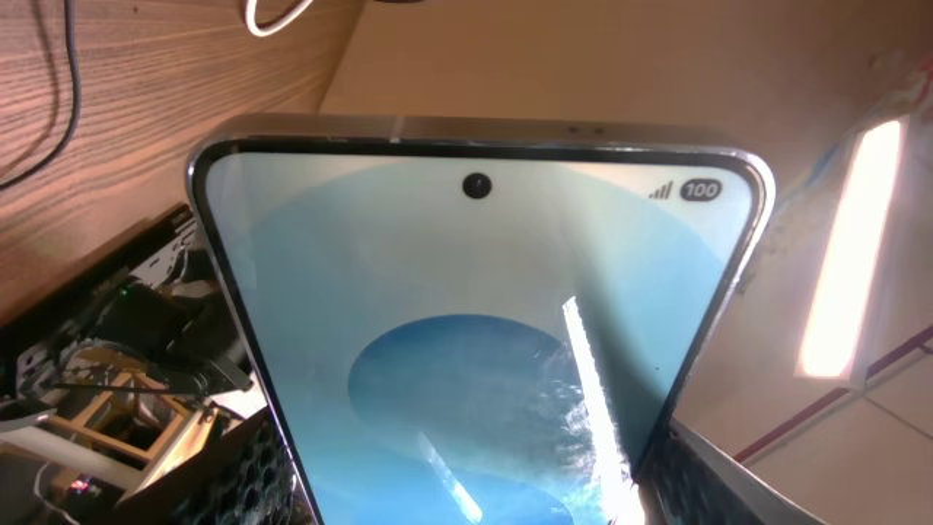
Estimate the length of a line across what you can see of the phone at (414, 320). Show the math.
True span ≈ 7.3 cm
Edges: (238, 320), (715, 320)
Span in the image = 715 - 238 = 477 px
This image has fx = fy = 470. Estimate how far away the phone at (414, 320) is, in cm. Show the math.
Depth = focal length * true span / span in the image = 470 * 7.3 / 477 = 7.2 cm
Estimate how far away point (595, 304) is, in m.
0.071
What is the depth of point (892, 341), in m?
1.957
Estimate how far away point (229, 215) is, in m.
0.065
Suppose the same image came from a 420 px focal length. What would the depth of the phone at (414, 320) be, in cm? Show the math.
Depth = focal length * true span / span in the image = 420 * 7.3 / 477 = 6.4 cm
